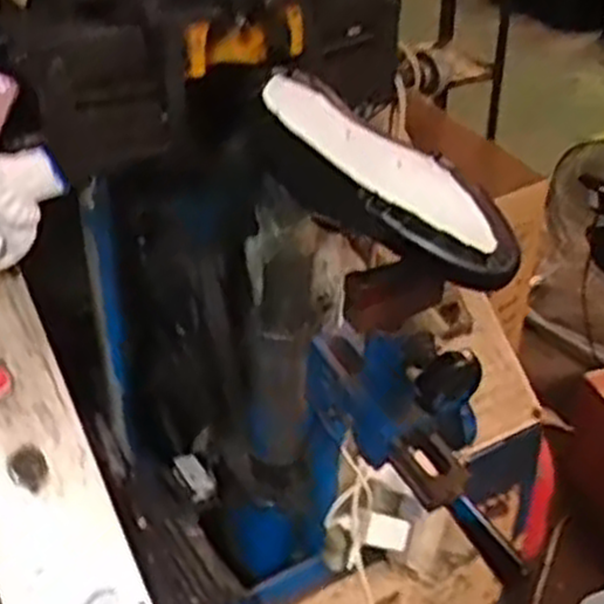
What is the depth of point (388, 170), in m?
0.677
